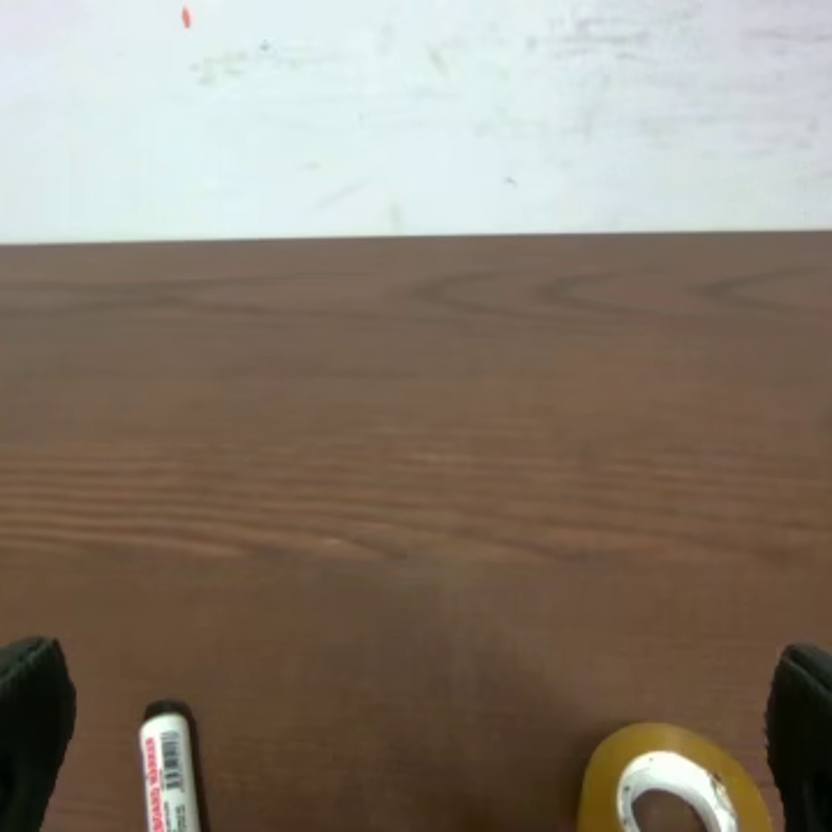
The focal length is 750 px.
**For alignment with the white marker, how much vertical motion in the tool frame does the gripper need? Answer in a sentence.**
It's 136 millimeters down.

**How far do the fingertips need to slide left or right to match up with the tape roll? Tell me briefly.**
Around 76 millimeters right.

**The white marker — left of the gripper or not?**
yes

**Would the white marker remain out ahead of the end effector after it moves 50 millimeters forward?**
yes

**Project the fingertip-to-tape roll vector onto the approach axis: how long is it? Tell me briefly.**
91 millimeters ahead.

